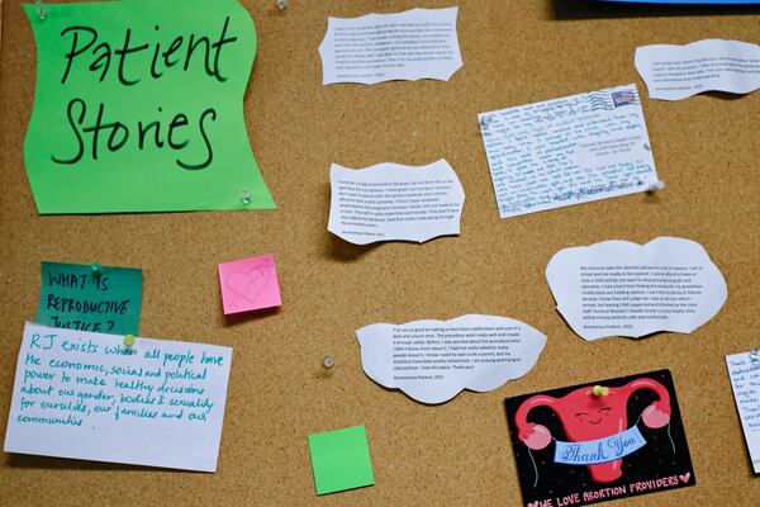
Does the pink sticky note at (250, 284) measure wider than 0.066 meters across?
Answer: No.
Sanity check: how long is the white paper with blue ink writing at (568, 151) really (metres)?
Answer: 0.150
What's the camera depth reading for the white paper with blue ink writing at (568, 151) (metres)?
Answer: 0.950
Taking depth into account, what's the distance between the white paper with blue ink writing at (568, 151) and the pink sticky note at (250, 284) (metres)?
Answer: 0.319
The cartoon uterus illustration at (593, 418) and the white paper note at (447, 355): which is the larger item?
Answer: white paper note
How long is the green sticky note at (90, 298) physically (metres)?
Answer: 0.091
